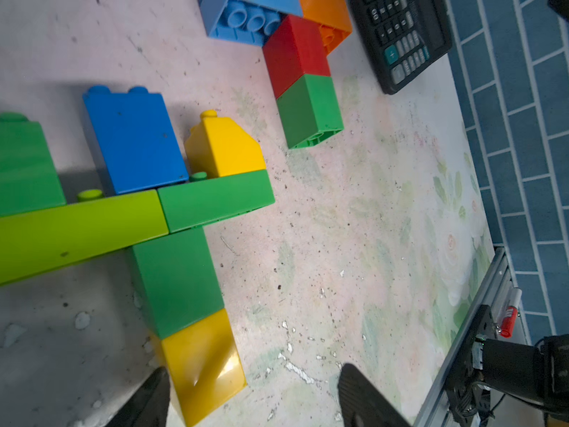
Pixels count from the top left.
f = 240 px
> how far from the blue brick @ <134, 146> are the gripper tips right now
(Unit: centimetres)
9.7 centimetres
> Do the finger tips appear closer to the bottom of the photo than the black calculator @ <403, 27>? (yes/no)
yes
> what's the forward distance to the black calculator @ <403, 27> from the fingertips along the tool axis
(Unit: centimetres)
29.8 centimetres
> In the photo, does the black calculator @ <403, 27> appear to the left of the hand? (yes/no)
no
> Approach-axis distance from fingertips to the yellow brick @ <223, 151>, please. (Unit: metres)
0.067 metres
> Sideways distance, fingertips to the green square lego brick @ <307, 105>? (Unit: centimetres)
right 3.7 centimetres
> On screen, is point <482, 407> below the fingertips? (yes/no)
yes
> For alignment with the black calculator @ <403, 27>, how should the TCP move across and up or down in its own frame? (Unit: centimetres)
right 17.8 centimetres, up 16.1 centimetres
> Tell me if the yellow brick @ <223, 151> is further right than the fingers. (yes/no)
no
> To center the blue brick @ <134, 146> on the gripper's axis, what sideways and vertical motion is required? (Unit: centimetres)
left 5.0 centimetres, up 7.2 centimetres
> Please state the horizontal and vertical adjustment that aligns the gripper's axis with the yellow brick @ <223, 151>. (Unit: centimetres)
left 1.6 centimetres, up 6.6 centimetres
